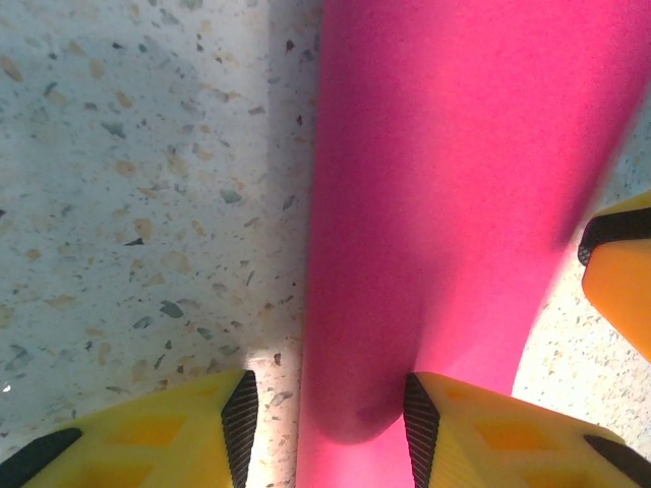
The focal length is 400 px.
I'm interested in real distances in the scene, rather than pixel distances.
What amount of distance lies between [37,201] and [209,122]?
0.105ft

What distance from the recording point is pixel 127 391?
0.272 ft

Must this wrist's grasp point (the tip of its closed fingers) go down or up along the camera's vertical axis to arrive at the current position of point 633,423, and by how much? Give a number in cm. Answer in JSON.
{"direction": "down", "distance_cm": 6.6}

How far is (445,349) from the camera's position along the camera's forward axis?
101mm

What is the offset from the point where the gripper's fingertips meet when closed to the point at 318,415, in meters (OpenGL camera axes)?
(-0.003, -0.008, -0.004)

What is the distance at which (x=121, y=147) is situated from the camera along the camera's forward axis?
69 millimetres

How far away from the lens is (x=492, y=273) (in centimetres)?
10.1

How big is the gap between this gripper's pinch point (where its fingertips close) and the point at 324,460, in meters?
0.024

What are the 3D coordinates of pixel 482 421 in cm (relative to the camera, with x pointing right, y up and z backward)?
(2.7, -3.0, -6.7)

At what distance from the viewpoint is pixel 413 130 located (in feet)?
0.248

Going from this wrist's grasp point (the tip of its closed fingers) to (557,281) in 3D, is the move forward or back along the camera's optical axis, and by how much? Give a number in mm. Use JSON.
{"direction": "forward", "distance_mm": 50}

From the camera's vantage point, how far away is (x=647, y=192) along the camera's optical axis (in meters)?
0.118

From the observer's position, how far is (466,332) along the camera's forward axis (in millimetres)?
104

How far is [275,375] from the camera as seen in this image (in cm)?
9.9

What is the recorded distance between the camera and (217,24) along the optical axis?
0.070m

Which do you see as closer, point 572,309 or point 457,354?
point 457,354

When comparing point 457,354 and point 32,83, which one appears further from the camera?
point 457,354

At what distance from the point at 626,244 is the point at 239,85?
0.094m

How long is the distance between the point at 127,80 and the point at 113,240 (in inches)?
1.12

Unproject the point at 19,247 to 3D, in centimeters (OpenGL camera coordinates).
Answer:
(-5.2, -0.1, -6.7)

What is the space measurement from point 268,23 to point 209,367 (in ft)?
0.239

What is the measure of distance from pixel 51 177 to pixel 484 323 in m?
0.104

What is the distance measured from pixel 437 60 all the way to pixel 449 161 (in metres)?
0.019

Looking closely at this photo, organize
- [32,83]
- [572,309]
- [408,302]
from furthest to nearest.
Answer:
[572,309] > [408,302] > [32,83]

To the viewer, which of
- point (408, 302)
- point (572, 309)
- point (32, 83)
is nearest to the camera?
point (32, 83)

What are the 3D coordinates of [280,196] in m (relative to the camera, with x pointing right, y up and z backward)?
(-0.010, 0.010, -0.085)

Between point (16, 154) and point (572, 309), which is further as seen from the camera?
point (572, 309)
